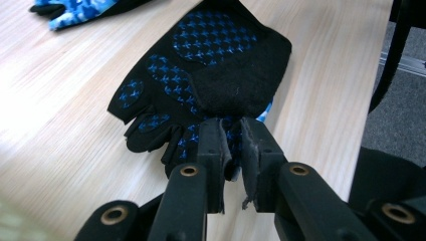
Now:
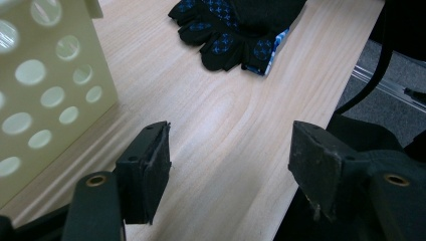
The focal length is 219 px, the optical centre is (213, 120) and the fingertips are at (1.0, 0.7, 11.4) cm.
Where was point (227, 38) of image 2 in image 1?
[196, 132]
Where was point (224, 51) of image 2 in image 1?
[196, 154]
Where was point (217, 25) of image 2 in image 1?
[178, 115]
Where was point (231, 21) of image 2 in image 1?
[196, 106]
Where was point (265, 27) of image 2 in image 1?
[239, 108]
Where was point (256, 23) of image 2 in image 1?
[225, 105]
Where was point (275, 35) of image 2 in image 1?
[255, 118]
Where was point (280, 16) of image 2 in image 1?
[259, 88]
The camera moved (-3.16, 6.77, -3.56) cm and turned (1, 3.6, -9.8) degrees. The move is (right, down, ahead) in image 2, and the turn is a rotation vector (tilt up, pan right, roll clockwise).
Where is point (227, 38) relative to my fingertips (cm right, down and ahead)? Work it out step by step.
Same point in image 1: (196, 132)
Lens distortion: small
Without the rotation = (196, 132) rotated by (-1, -3.6, 9.8) degrees = (180, 132)
Shift in y = 132 - 38 = 94 px
Pixels from centre = 132 - 120 = 12 px
Depth = (focal length * move down - pixels from centre * move ahead) / shift = (219 * 6.77 - 12 * (-3.56)) / 94 = (1482.63 - (-42.72)) / 94 = 1525.35 / 94 = 16.2 cm
Right of the camera = (x - centre x) * depth / focal length = (227 - 213) * 16.2 / 219 = 1.0 cm
Down from the camera = (y - centre y) * depth / focal length = (38 - 120) * 16.2 / 219 = -6.1 cm
Offset = (right, down, depth) - fingertips = (1.0, -6.1, 16.2) - (1.0, 0.7, 11.4) = (0.0, -6.8, 4.8) cm
Between the fingers? no
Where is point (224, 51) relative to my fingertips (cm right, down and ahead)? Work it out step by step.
Same point in image 1: (196, 154)
Lens distortion: small
Without the rotation = (196, 154) rotated by (-1, -3.6, 9.8) degrees = (176, 154)
Shift in y = 154 - 51 = 103 px
Pixels from centre = 154 - 120 = 34 px
Depth = (focal length * move down - pixels from centre * move ahead) / shift = (219 * 6.77 - 34 * (-3.56)) / 103 = (1482.63 - (-121.04)) / 103 = 1603.67 / 103 = 15.6 cm
Right of the camera = (x - centre x) * depth / focal length = (224 - 213) * 15.6 / 219 = 0.8 cm
Down from the camera = (y - centre y) * depth / focal length = (51 - 120) * 15.6 / 219 = -4.9 cm
Offset = (right, down, depth) - fingertips = (0.8, -4.9, 15.6) - (1.0, 0.7, 11.4) = (-0.2, -5.6, 4.2) cm
Between the fingers? no
